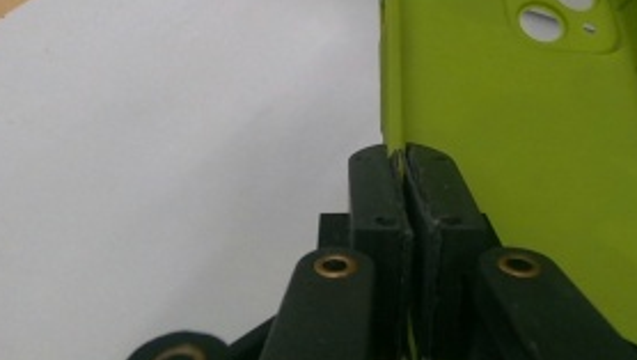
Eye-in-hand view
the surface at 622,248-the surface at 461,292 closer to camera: surface at 461,292
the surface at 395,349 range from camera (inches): 3
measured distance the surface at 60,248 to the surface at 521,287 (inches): 9
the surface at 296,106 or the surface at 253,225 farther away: surface at 296,106
